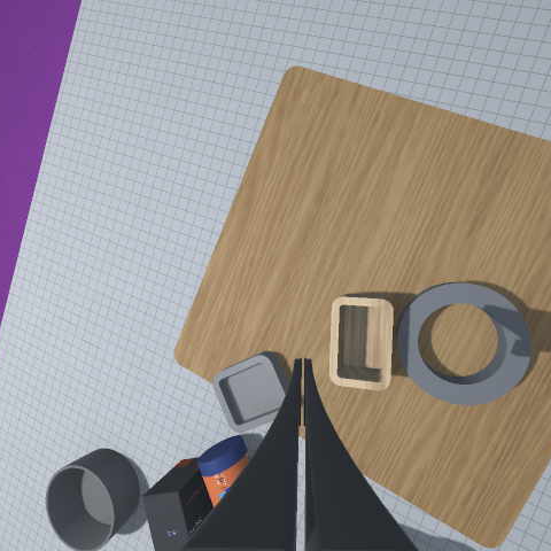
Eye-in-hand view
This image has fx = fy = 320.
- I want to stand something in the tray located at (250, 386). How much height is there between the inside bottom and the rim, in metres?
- about 0.012 meters
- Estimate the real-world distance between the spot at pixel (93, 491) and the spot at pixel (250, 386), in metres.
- about 0.286 meters
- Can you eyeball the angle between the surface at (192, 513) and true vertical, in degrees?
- about 0 deg
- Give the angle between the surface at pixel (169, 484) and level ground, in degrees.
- about 90 deg
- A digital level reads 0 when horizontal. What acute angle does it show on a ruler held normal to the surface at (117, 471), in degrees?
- about 4 deg
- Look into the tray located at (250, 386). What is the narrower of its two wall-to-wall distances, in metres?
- about 0.055 meters
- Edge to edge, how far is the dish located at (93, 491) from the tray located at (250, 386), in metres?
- about 0.171 meters
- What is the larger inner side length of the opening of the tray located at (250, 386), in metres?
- about 0.063 meters
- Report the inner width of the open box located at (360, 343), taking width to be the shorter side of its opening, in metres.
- about 0.041 meters
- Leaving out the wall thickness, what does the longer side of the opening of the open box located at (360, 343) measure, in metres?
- about 0.069 meters
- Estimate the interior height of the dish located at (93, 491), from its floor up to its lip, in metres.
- about 0.039 meters
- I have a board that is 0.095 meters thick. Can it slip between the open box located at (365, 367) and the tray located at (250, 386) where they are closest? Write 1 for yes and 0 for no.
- 0
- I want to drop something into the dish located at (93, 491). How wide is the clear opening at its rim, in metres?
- about 0.100 meters
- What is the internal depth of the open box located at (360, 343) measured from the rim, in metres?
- about 0.042 meters
